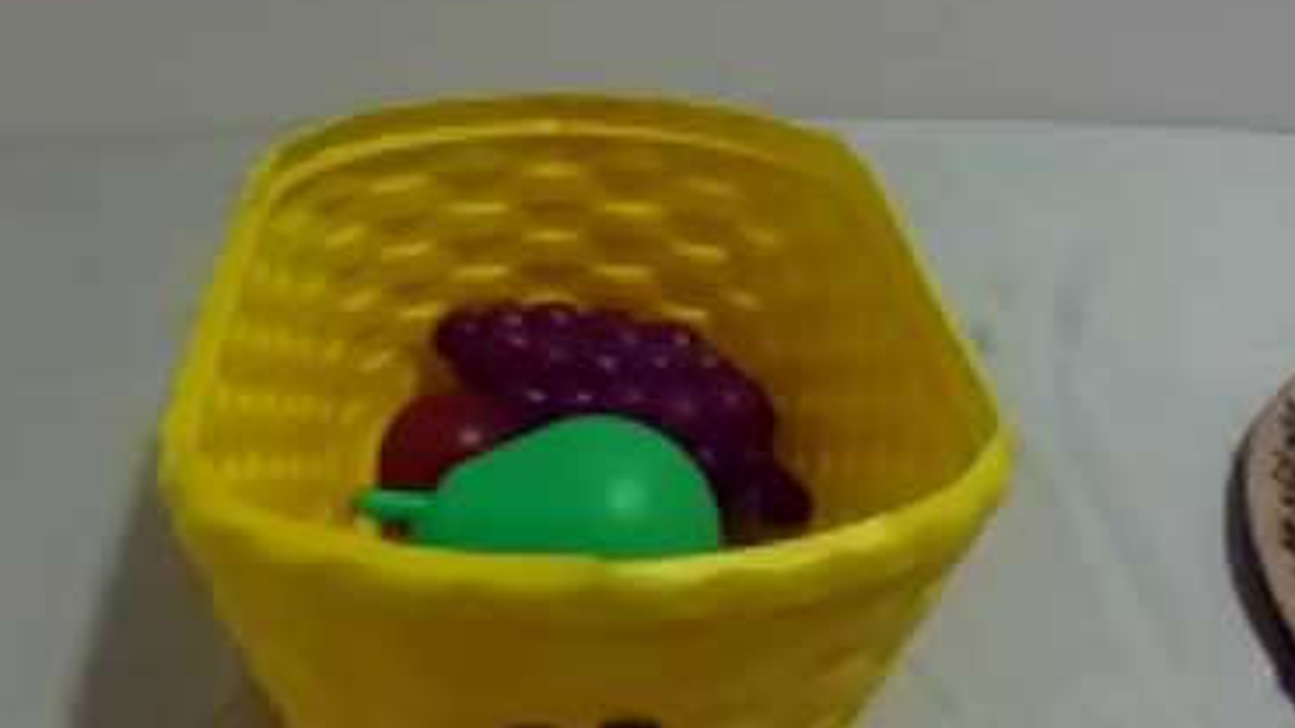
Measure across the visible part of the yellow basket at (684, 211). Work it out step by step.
True span ≈ 17.6 cm
Edges: (163, 478), (1006, 449)
Span in pixels = √((1006 − 163)² + (478 − 449)²) = 843 px
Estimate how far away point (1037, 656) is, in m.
0.37
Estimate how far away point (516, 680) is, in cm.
25.8
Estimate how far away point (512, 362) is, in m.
0.42
